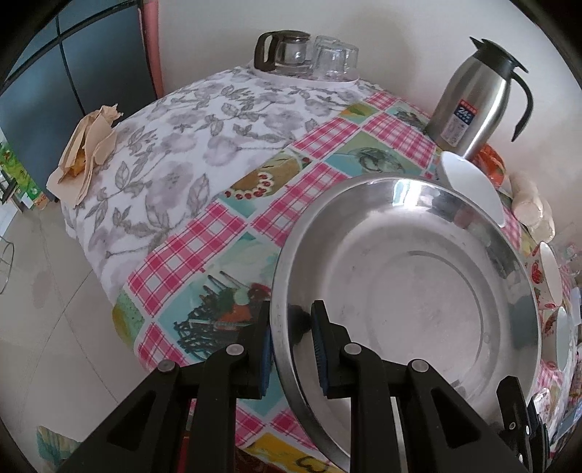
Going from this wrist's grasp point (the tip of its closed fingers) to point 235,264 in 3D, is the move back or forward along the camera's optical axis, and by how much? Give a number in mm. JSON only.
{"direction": "forward", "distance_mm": 57}

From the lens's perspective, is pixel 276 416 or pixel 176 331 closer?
pixel 276 416

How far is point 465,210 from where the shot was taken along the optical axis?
0.522ft

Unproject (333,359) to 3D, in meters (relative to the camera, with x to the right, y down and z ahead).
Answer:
(0.015, 0.039, 0.072)

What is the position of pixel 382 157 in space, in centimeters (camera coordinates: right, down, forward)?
(13.0, -13.1, 27.7)

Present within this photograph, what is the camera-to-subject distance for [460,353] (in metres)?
0.122

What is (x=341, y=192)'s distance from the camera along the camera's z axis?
0.480 feet

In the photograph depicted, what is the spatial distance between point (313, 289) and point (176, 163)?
23.1 cm

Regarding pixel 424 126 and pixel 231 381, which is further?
pixel 424 126

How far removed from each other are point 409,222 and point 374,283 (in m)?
0.068

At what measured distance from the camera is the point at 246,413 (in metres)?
0.130

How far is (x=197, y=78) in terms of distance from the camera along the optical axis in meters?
0.765

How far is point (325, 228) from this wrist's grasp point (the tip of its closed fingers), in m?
0.057

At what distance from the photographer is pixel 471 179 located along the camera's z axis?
0.221 metres

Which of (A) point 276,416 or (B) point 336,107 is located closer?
(A) point 276,416

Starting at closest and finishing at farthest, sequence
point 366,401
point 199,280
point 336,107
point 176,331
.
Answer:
1. point 366,401
2. point 176,331
3. point 199,280
4. point 336,107

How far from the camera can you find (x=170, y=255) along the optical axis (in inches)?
7.17

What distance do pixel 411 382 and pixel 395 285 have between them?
0.324 ft

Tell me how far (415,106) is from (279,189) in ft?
1.555

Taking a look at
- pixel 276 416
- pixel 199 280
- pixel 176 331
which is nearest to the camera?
pixel 276 416

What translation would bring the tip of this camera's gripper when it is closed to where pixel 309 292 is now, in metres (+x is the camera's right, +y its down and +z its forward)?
(0.012, -0.009, 0.003)

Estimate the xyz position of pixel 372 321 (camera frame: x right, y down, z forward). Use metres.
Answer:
(0.054, 0.046, 0.134)

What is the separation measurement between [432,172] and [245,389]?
360 millimetres

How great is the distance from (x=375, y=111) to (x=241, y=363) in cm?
45.4

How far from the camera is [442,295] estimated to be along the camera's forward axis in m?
0.145

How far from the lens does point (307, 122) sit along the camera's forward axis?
298 mm

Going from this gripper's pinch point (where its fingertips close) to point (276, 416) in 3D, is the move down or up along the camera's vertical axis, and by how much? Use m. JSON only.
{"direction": "down", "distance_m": 0.087}
